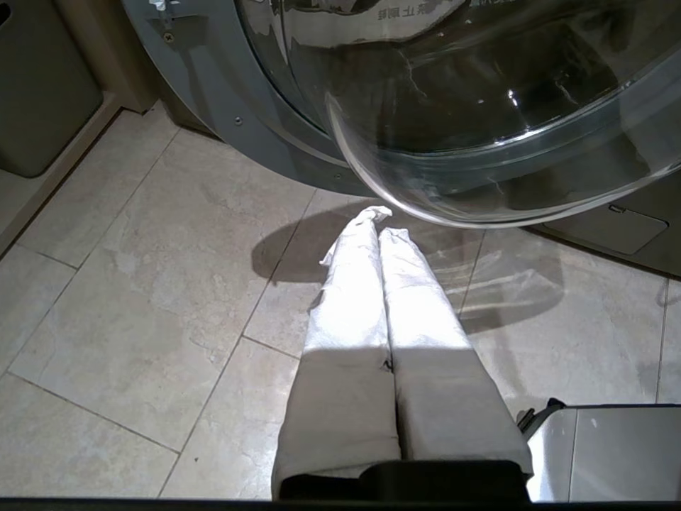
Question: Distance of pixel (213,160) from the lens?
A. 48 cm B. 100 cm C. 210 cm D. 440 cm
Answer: B.

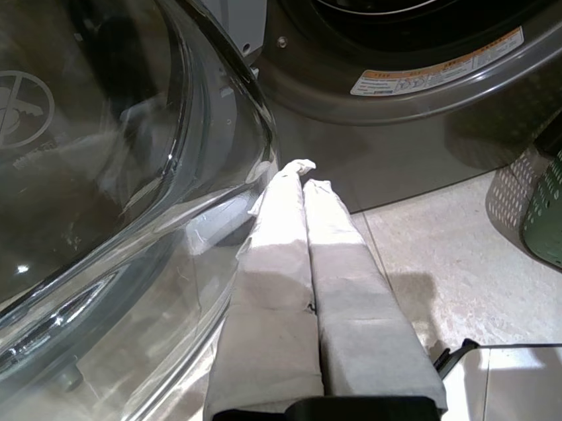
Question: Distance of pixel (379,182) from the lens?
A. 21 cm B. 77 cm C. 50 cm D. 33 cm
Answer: B.

